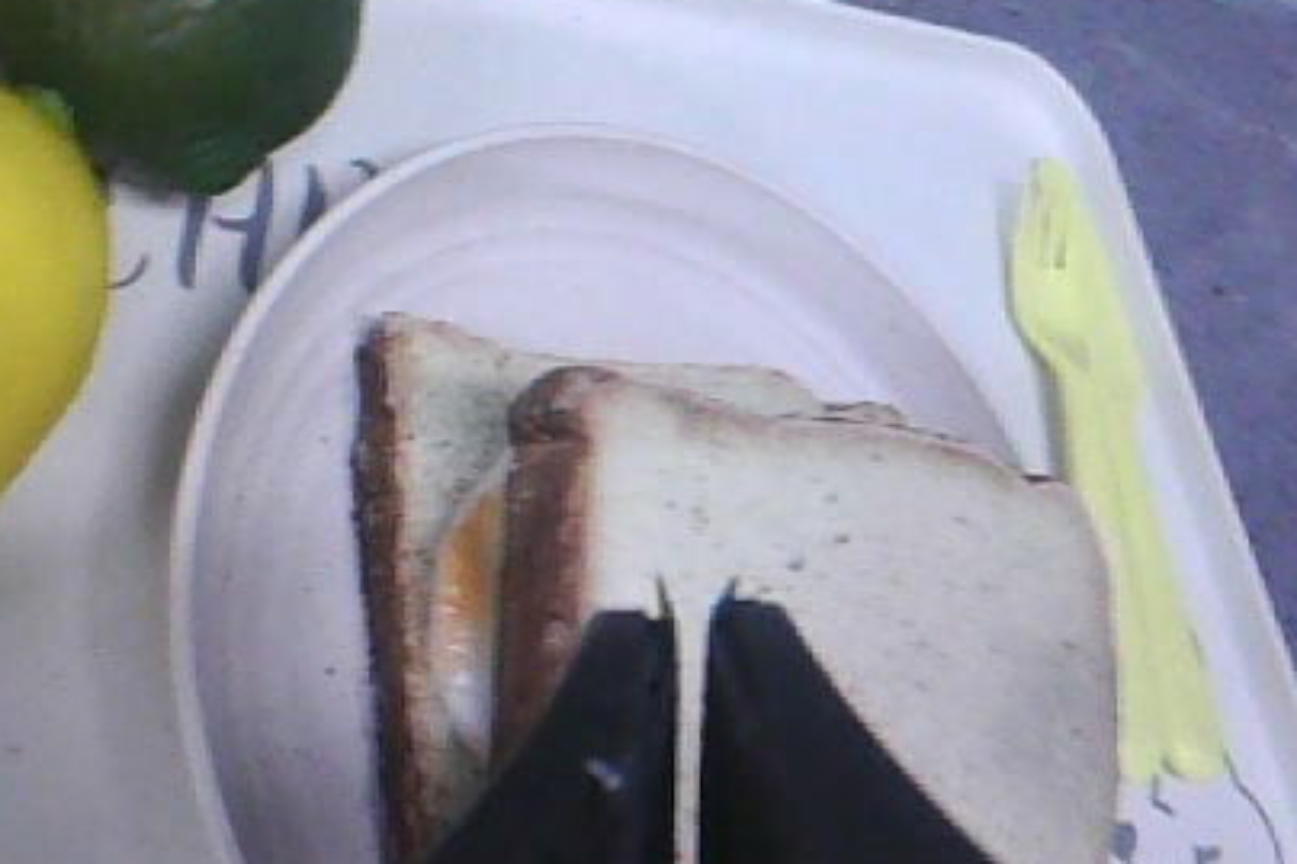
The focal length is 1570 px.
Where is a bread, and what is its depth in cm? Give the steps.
Position in the image: (438, 383)
Opposite edges: (379, 774), (466, 333)
Span in pixels = sqrt((466 - 379)**2 + (774 - 333)**2) = 449 px
Physical span ~ 7.6 cm
Depth = focal length * physical span / span in pixels = 1570 * 7.6 / 449 = 26.6 cm
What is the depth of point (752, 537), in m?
0.255
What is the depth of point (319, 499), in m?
0.272
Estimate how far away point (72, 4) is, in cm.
22.5
